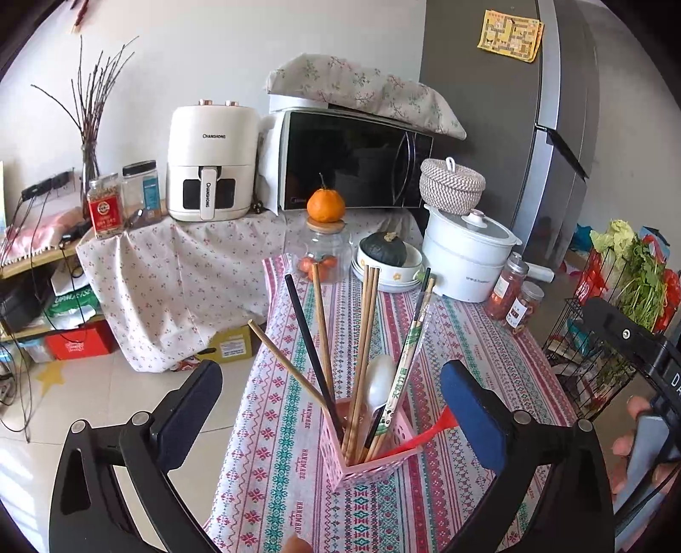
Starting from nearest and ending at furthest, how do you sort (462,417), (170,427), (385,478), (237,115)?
(170,427)
(462,417)
(385,478)
(237,115)

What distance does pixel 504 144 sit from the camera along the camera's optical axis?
0.607 meters

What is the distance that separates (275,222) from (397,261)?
33.0 cm

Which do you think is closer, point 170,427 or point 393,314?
point 170,427

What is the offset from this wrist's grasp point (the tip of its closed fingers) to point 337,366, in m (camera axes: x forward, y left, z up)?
(0.266, -0.007, -0.088)

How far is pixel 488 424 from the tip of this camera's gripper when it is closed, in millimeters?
83

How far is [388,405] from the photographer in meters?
0.228

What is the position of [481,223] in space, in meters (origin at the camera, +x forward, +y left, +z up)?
(0.541, -0.356, 0.153)

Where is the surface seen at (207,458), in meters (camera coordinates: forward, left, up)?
(0.493, 0.312, -0.427)

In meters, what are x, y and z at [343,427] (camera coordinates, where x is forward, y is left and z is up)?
(0.228, -0.010, -0.136)

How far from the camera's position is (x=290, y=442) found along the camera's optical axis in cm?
28.0

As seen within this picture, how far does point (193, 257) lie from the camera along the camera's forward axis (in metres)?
0.595

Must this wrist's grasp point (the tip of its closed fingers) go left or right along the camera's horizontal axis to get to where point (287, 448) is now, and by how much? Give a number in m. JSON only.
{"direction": "left", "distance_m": 0.054}

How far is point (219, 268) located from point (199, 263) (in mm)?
57

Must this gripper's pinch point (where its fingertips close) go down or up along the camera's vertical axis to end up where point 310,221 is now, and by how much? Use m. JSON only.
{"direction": "up", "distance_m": 0.175}

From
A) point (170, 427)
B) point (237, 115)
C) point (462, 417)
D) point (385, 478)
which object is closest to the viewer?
point (170, 427)

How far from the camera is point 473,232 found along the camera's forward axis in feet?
1.593

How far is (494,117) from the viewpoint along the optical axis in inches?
23.63

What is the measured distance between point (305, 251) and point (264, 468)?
0.426 metres

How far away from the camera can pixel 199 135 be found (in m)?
0.461

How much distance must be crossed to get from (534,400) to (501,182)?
65.7cm

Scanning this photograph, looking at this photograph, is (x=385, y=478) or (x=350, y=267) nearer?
(x=385, y=478)

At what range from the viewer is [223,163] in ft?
1.712

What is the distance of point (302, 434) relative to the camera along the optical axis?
29.2cm

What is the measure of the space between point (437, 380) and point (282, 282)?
1.298 feet

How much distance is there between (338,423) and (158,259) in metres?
0.574

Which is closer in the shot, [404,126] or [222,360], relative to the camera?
[404,126]
